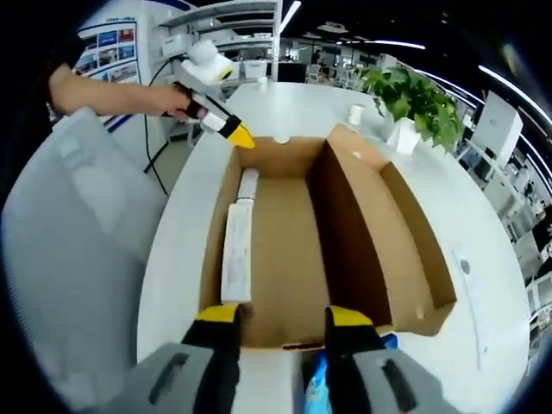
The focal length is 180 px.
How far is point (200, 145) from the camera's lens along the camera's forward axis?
1.420 feet

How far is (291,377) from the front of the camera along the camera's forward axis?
0.485ft

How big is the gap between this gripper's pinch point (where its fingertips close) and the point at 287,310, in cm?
8.6

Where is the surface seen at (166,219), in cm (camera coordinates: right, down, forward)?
(-20.5, -0.5, 27.2)

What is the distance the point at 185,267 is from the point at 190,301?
0.165 feet

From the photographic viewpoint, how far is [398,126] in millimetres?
434

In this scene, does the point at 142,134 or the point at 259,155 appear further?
the point at 142,134

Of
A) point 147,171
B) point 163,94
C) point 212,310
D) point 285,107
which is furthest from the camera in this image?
point 147,171

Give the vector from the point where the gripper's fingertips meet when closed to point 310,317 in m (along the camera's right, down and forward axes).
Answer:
(0.020, 0.058, 0.065)

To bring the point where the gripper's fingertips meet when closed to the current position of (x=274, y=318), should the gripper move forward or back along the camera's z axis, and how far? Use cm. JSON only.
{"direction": "forward", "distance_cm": 6.3}

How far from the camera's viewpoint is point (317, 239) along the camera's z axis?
261mm

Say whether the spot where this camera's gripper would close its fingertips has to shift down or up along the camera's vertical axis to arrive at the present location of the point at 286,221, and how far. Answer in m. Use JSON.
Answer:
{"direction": "up", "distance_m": 0.057}

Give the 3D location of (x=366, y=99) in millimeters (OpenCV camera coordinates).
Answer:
(637, -940, 1054)

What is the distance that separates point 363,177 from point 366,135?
1.278ft

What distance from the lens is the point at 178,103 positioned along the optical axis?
193mm

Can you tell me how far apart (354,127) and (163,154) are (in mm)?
2225

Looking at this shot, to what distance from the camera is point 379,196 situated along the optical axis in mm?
258

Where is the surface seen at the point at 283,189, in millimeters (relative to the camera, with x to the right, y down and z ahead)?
(-1, -59, 321)

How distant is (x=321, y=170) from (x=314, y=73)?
5307mm

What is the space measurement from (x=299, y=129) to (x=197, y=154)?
30.4 cm

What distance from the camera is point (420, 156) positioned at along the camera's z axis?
1.673 ft

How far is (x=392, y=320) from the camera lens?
114 mm

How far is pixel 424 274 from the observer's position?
0.211 m

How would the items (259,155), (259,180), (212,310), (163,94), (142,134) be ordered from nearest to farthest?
1. (212,310)
2. (163,94)
3. (259,155)
4. (259,180)
5. (142,134)

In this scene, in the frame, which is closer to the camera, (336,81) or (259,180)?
(259,180)

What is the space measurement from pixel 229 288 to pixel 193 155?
38.3cm
